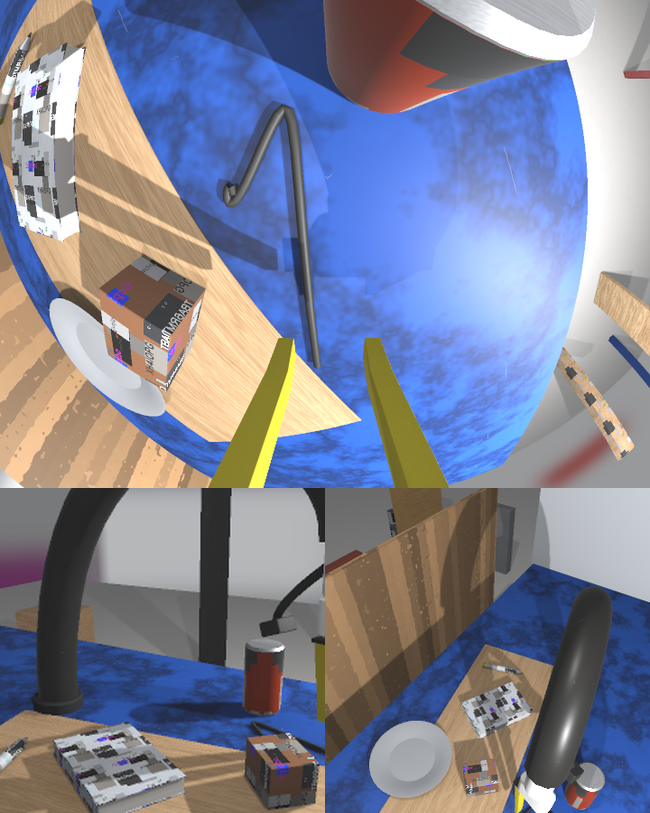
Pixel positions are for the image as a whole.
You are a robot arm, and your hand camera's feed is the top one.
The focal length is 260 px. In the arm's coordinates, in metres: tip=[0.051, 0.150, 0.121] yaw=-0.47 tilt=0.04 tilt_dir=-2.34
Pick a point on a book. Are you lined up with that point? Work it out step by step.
Book: at (60, 155)
Spot straight below the gripper: (329, 295)
Gap right in the picture ≈ -0.227 m
Gap up in the picture ≈ 0.128 m
Picture right, in the arm's axes = (cos(yaw), sin(yaw)) = (cos(-0.47), sin(-0.47)) = (0.892, -0.453)
Picture up, in the arm's axes = (-sin(yaw), cos(yaw)) = (0.453, 0.892)
Move = gap right × picture right + gap up × picture up = -0.227 × (0.892, -0.453) + 0.128 × (0.453, 0.892) = (-0.144, 0.217) m
New position = tip + move = (0.051, 0.150) + (-0.144, 0.217) = (-0.093, 0.367) m
Length of the move = √((-0.144)² + 0.217²) = 0.260 m
Lined up (within 0.02 m)? 0.260 ≥ 0.02, so no
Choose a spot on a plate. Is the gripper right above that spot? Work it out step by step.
Plate: at (97, 362)
Spot straight below the gripper: (329, 295)
Gap right in the picture ≈ -0.335 m
Gap up in the picture ≈ -0.141 m
Picture right, in the arm's axes = (cos(yaw), sin(yaw)) = (cos(-0.47), sin(-0.47)) = (0.892, -0.453)
Picture up, in the arm's axes = (-sin(yaw), cos(yaw)) = (0.453, 0.892)
Move = gap right × picture right + gap up × picture up = -0.335 × (0.892, -0.453) + (-0.141) × (0.453, 0.892) = (-0.363, 0.026) m
New position = tip + move = (0.051, 0.150) + (-0.363, 0.026) = (-0.312, 0.176) m
Length of the move = √((-0.363)² + 0.026²) = 0.364 m
Lined up (within 0.02 m)? 0.364 ≥ 0.02, so no
